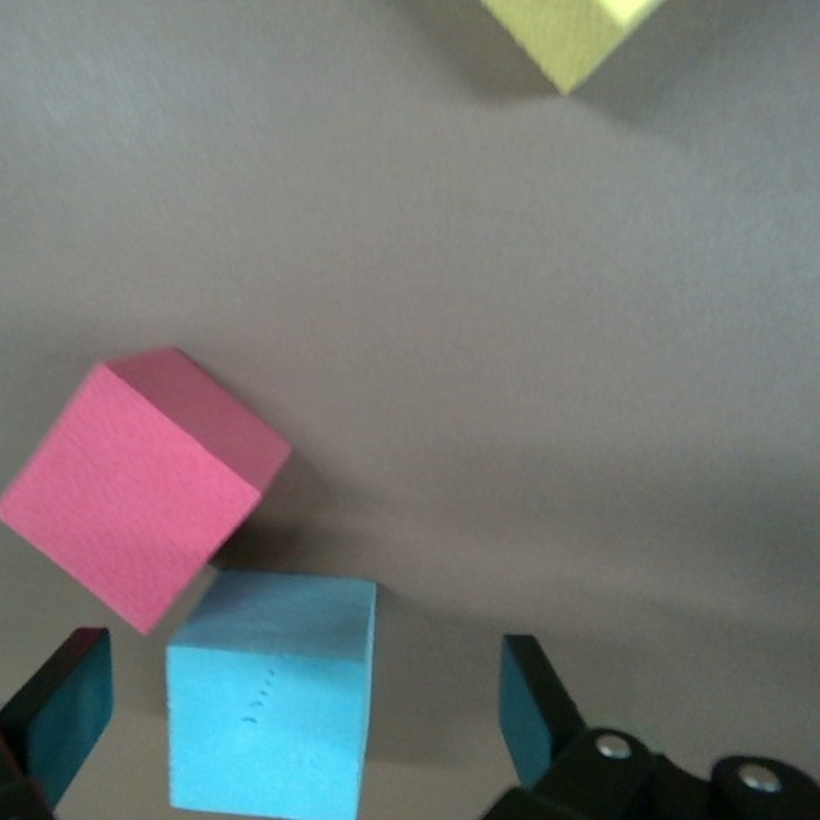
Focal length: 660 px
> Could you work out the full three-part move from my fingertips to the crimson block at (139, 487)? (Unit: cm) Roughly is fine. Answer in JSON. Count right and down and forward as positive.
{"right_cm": -5, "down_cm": -4, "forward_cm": 3}
